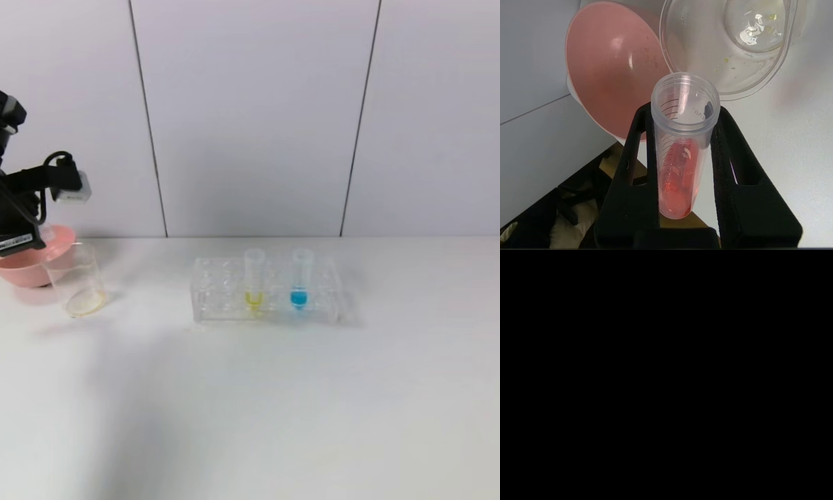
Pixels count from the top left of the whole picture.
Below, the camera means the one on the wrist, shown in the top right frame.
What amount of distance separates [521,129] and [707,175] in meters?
0.319

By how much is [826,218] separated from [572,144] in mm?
539

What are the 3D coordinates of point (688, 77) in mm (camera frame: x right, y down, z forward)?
(11, -23, 118)

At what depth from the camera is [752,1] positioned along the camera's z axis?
0.707ft

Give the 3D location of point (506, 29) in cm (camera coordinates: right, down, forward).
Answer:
(-18.3, -10.9, 26.7)

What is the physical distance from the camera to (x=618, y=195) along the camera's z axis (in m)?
0.076

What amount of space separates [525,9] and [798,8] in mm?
284

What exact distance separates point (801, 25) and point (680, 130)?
6.89 inches

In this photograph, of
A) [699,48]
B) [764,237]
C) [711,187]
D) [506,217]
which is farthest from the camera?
[506,217]

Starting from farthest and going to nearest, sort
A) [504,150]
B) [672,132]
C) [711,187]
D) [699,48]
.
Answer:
[504,150] > [711,187] > [699,48] > [672,132]

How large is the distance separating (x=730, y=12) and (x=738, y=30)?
0.059 ft

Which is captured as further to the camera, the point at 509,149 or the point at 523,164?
the point at 523,164

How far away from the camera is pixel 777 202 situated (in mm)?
72

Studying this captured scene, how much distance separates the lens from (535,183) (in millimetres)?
574

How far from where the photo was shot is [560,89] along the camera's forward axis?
1.398 feet

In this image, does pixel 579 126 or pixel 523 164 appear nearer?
pixel 523 164

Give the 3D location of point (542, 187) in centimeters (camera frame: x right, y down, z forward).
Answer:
(-32.3, 16.3, 62.0)

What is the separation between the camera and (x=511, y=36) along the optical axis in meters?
0.277

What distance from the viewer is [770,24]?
21.7cm

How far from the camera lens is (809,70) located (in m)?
0.219

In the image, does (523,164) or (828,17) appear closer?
(828,17)

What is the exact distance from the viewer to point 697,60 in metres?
0.276

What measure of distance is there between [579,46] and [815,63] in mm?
246
